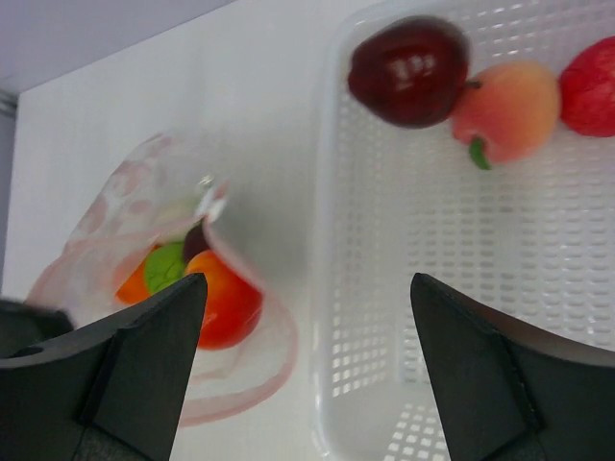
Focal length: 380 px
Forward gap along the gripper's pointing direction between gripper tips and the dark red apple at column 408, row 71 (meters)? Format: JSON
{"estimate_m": 0.164}
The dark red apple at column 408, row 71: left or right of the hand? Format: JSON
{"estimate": "right"}
